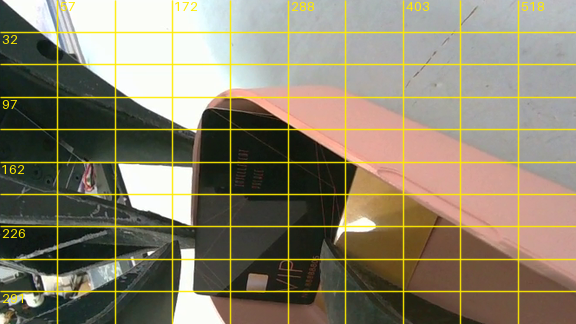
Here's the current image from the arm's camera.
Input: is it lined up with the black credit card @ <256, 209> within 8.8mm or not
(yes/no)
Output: no
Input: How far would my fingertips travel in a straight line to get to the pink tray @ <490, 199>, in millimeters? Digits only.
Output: 92
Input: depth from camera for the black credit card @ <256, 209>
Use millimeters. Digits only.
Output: 138
